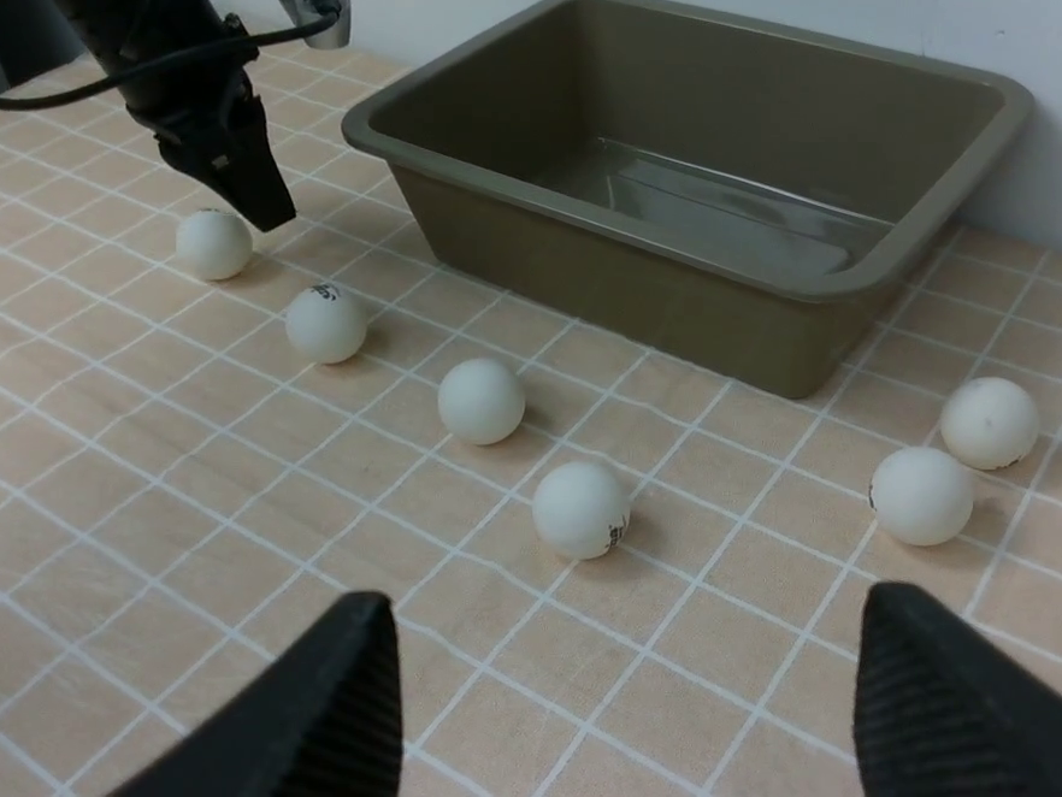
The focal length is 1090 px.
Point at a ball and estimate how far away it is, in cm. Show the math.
Location: (919, 488)
Endpoints: (868, 496), (973, 496)
Apparent size = 973 − 868 = 105 px
Actual size ≈ 4.0 cm
Distance = focal length × actual size ÷ apparent size = 1090 × 4.0 ÷ 105 = 41.5 cm
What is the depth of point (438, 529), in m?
0.469
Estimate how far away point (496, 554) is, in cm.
45.7
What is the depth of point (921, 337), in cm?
55.1
